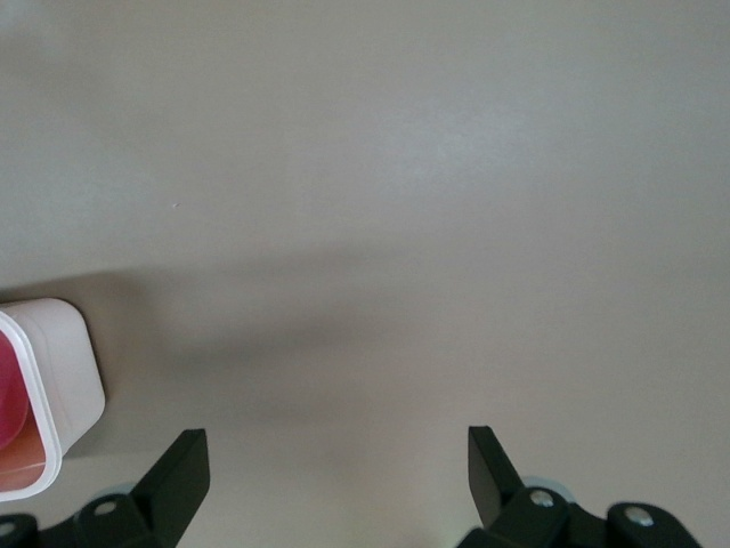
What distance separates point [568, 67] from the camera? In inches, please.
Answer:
21.1 in
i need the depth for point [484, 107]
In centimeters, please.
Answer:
54.8 cm
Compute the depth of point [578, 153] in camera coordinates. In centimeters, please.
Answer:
55.4 cm
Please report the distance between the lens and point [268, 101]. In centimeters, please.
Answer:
55.7 cm
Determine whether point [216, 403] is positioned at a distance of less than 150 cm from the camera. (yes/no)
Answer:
yes
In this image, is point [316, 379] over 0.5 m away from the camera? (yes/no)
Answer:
yes
